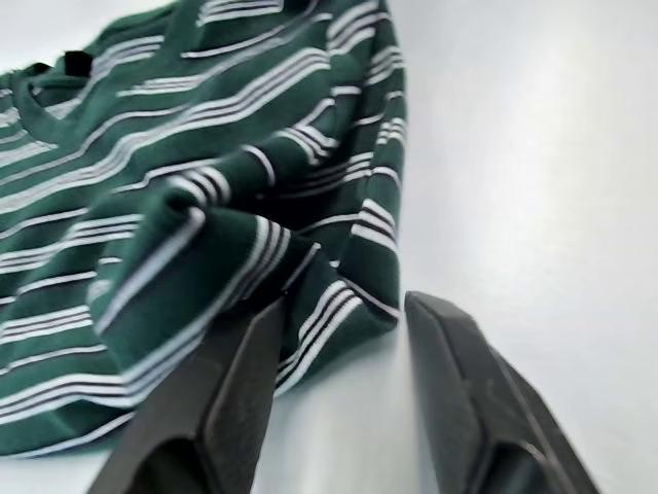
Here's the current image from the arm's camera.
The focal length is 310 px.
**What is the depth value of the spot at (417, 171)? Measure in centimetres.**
I'd estimate 11.6 centimetres.

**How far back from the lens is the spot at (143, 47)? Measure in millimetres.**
About 179 millimetres from the camera.

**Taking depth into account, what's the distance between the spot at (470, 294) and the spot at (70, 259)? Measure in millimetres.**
About 163 millimetres, straight-line.

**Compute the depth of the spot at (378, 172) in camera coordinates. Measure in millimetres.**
About 110 millimetres.

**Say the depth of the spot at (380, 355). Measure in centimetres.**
That's 9.8 centimetres.

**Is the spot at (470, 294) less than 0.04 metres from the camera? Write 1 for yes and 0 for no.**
0

